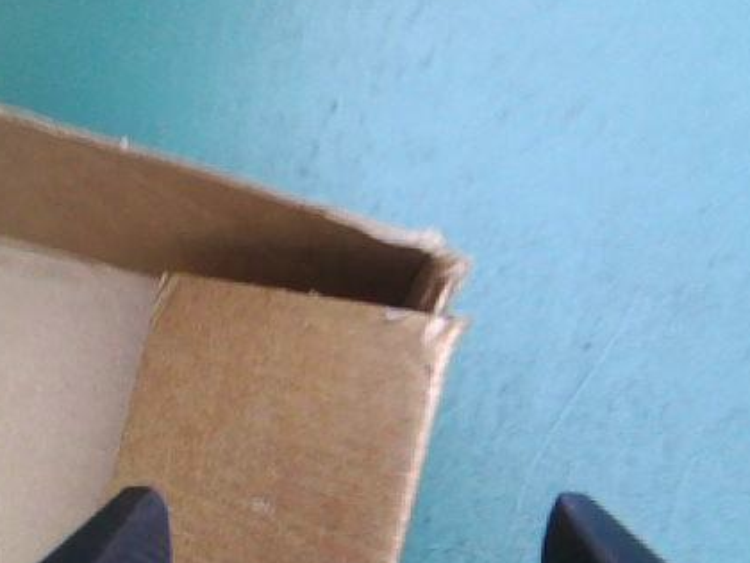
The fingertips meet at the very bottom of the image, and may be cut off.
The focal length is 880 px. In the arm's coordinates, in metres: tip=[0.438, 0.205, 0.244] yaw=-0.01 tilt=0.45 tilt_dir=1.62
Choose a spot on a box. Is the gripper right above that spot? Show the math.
Box: at (36, 317)
Going straight down, the gripper lands at: (358, 503)
Error right in the picture ≈ -0.101 m
Error up in the picture ≈ 0.045 m
Picture right, in the arm's axes = (cos(yaw), sin(yaw)) = (cos(-0.01), sin(-0.01)) = (1.000, -0.010)
Picture up, in the arm's axes = (-sin(yaw), cos(yaw)) = (0.010, 1.000)
Move = error right × picture right + error up × picture up = -0.101 × (1.000, -0.010) + 0.045 × (0.010, 1.000) = (-0.101, 0.046) m
New position = tip + move = (0.438, 0.205) + (-0.101, 0.046) = (0.337, 0.251) m
Distance to move = √((-0.101)² + 0.046²) = 0.111 m
Lined up (within 0.02 m)? 0.111 ≥ 0.02, so no
